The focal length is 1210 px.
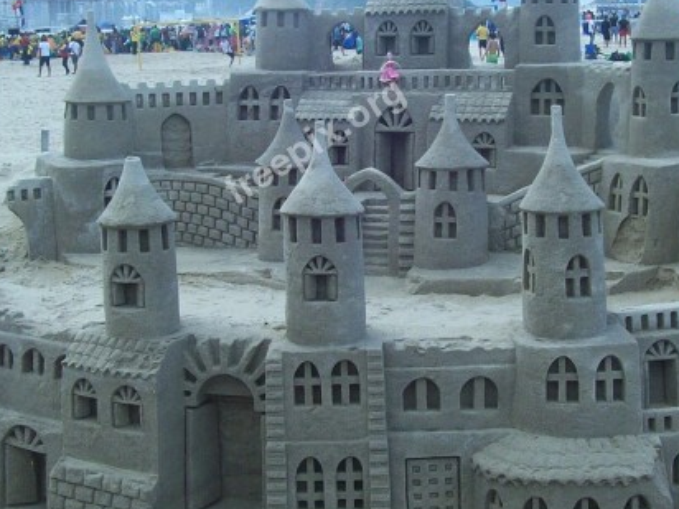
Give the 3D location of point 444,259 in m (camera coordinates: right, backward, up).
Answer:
(2.30, -26.55, -0.11)

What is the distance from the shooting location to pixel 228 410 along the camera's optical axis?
2262 centimetres

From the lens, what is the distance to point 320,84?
31660 millimetres

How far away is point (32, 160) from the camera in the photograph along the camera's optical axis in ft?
119

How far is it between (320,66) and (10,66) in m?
39.2

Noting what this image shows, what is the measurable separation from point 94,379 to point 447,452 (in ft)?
21.0

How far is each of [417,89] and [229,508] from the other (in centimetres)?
1288

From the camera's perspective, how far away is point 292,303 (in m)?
21.2

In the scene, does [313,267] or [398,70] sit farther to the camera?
[398,70]

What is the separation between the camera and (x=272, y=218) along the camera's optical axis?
28.1m

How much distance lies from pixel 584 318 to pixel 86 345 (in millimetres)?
8962

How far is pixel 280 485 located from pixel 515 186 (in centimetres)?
1184

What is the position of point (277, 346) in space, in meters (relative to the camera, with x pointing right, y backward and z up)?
(-1.08, -21.23, -1.61)

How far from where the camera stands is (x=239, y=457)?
22.8m

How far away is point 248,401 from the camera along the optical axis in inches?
885

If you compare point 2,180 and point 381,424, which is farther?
point 2,180

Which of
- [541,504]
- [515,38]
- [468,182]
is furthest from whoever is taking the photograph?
[515,38]

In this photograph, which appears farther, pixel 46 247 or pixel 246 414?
pixel 46 247

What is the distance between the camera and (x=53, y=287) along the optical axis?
26.5 m

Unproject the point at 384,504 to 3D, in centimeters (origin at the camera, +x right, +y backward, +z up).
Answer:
(78, -2088, -428)

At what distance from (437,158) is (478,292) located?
10.1 ft

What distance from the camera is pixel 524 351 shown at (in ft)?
68.5

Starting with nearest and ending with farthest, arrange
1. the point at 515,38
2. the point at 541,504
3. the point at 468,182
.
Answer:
the point at 541,504 → the point at 468,182 → the point at 515,38
